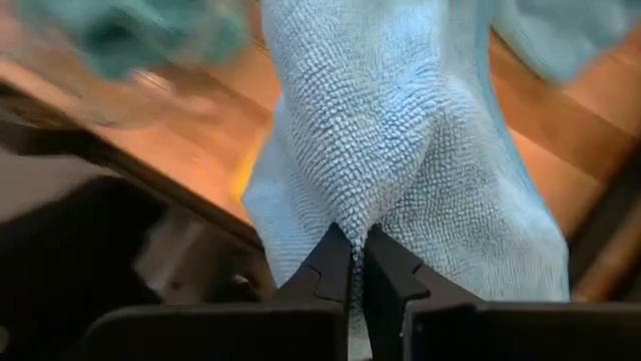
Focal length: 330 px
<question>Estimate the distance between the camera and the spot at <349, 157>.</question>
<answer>9.3 cm</answer>
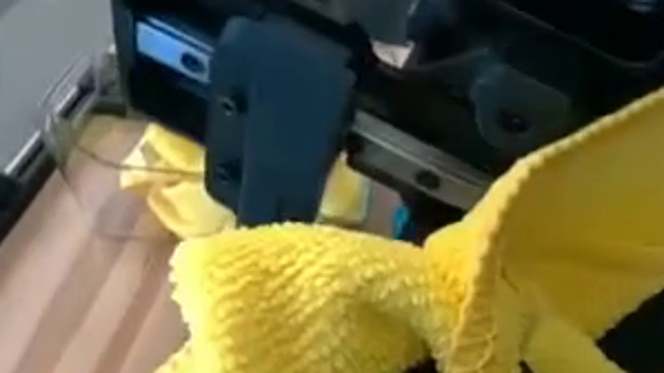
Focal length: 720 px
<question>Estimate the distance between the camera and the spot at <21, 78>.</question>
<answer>237.8 cm</answer>
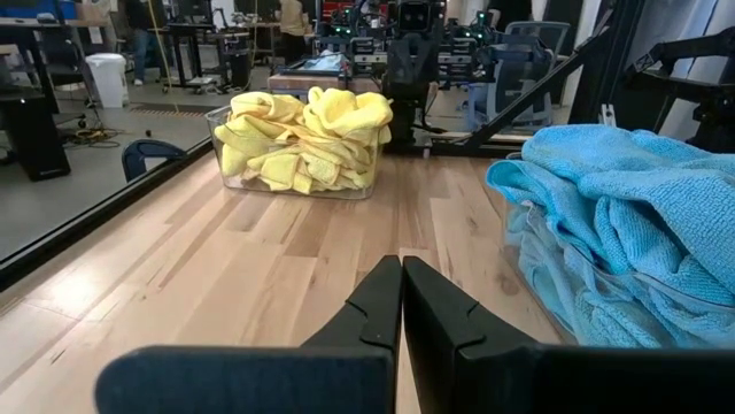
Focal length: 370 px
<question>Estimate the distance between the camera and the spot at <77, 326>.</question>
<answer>30.2 cm</answer>
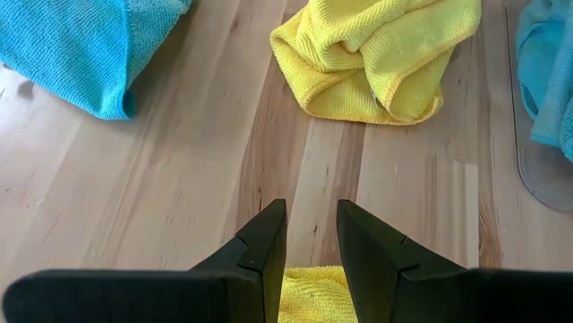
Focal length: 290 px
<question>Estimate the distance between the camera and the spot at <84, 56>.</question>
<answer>20.9 cm</answer>
